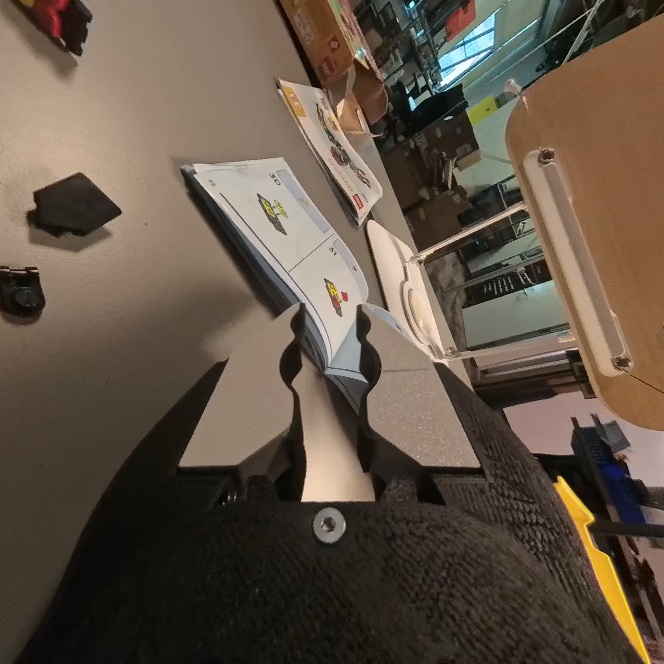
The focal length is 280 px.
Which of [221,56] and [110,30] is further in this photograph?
[221,56]

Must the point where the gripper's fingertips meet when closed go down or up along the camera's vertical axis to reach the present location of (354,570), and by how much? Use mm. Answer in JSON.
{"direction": "down", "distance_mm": 52}

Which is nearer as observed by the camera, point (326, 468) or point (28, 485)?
point (28, 485)

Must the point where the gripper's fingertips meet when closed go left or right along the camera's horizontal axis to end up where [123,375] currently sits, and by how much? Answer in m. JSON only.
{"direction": "left", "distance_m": 0.071}

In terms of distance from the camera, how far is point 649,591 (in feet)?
5.530

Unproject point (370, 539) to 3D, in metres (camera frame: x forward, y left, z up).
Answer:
(0.048, -0.007, -0.036)

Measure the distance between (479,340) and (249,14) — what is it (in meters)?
4.343

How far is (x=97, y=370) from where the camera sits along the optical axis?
90 mm

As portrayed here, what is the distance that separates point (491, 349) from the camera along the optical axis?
33.9 cm

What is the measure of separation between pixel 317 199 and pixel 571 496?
0.306 metres

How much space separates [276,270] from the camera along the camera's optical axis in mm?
159

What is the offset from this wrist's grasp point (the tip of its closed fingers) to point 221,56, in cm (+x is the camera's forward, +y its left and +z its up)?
(3.8, 7.6, 17.6)

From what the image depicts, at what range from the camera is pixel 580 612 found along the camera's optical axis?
4.3 cm

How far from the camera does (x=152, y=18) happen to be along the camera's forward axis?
0.497 feet

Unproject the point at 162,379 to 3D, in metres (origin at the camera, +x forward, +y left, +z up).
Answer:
(0.105, 0.064, -0.018)

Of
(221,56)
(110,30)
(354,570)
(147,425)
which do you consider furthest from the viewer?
(221,56)

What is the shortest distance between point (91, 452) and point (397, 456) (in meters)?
0.090

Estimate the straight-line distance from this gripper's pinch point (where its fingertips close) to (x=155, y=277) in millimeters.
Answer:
82

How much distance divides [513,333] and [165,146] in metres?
4.389

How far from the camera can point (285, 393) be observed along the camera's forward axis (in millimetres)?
82

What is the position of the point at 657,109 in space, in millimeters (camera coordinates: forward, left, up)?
(233, -272, 186)

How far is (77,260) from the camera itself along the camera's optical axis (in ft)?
0.310

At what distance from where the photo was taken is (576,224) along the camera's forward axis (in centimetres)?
23.7

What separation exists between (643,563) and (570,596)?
2.753 metres

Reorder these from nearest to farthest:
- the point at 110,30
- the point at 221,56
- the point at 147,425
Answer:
the point at 147,425 → the point at 110,30 → the point at 221,56

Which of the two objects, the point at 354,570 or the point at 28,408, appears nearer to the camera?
the point at 354,570

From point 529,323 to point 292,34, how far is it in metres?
4.302
